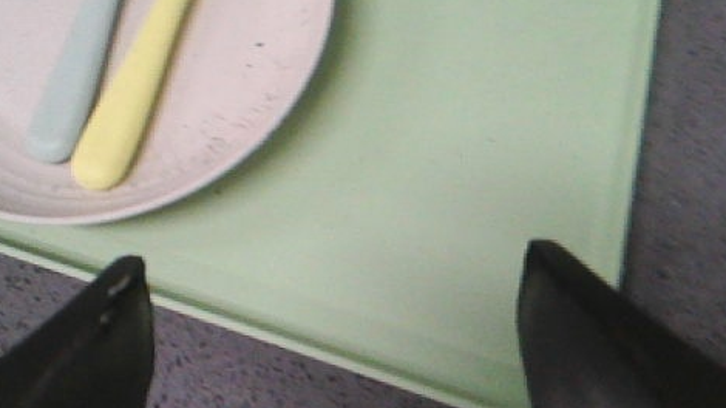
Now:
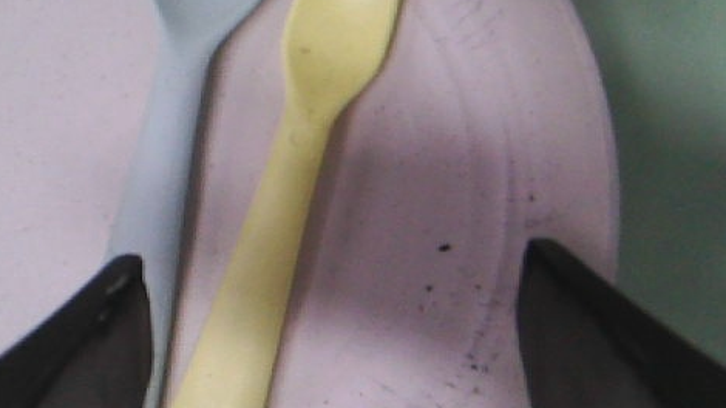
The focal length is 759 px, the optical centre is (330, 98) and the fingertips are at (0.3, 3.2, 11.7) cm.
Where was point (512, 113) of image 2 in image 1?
out of view
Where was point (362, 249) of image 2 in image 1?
[212, 45]
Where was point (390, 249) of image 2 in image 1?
[228, 46]
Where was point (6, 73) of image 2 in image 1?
out of view
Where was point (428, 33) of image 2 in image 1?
out of view
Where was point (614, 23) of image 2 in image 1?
out of view
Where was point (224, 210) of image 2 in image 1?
[136, 25]
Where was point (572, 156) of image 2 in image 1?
out of view
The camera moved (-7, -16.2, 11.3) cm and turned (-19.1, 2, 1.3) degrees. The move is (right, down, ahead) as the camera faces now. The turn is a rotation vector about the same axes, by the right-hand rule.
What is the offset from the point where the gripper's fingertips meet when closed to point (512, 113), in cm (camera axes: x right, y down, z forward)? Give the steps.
Same point in image 1: out of view, so can't triangulate
Estimated depth ≈ 17.9 cm
Right of the camera = (x - centre x) · depth / focal length = (512 - 330) · 17.9 / 759 = 4.3 cm
Down from the camera = (y - centre y) · depth / focal length = (113 - 98) · 17.9 / 759 = 0.4 cm
From the fingertips = (right, down, depth) - fingertips = (4.3, 0.4, 17.9) - (0.3, 3.2, 11.7) = (4.0, -2.8, 6.2) cm
Would closing now pinch that exact spot? no
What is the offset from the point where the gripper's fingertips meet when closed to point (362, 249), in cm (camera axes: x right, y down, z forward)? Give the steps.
Same point in image 1: (212, 45)
Lens distortion: small
Corrected for the turn = (212, 45) rotated by (19.1, -2, -1.3) degrees = (169, -224)
Disparity in y = -224 - 249 = -473 px
Pixels from centre = -224 - 98 = -322 px
Depth = (focal length · move down - pixels from centre · move ahead) / disparity = (759 · (-16.2) - (-322) · 11.3) / (-473) = (-12295.8 - (-3638.6)) / (-473) = -8657.2 / (-473) = 18.3 cm
Right of the camera = (x - centre x) · depth / focal length = (362 - 330) · 18.3 / 759 = 0.8 cm
Down from the camera = (y - centre y) · depth / focal length = (249 - 98) · 18.3 / 759 = 3.6 cm
From the fingertips = (right, down, depth) - fingertips = (0.8, 3.6, 18.3) - (0.3, 3.2, 11.7) = (0.5, 0.4, 6.6) cm
Would closing now pinch that exact spot? no
